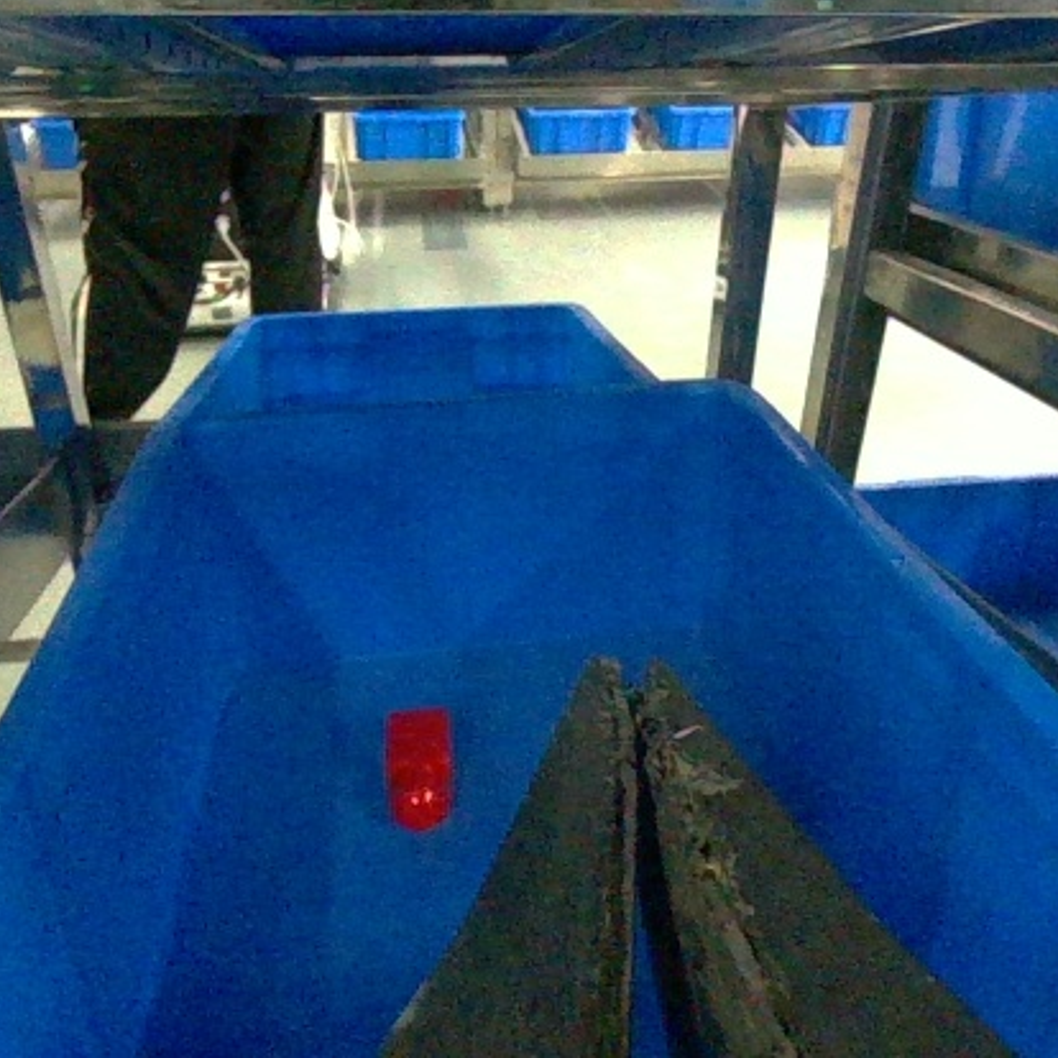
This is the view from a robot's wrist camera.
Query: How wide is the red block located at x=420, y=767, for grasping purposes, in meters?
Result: 0.03
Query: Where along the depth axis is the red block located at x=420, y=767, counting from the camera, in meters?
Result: 0.50
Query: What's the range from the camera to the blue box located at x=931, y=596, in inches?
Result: 15
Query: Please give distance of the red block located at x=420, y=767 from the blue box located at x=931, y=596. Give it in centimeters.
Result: 26
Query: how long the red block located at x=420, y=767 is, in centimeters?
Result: 6
